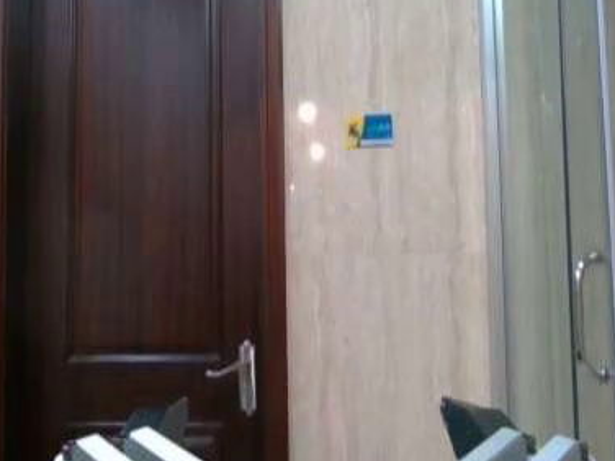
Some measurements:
[request] Give me the range from the camera to the spot at 463,111. Report lengths in feet.
[reply] 4.5
[request] Is the spot at 151,71 set back farther from the camera than the spot at 516,296?
[reply] Yes
[request] i need the depth for the spot at 149,185
Report lengths in feet.
[reply] 4.8
[request] Quick one: depth of the spot at 378,77, in feet?
[reply] 4.6
[request] Would you say the spot at 596,293 or the spot at 25,93 is farther from the camera?
[reply] spot at 25,93
[request] Give an estimate of the distance between the spot at 516,296 and the spot at 149,185. Report lengths in feet.
[reply] 3.3
[request] What's the distance between the spot at 378,77 and the spot at 463,111, in feet?
[reply] 0.7
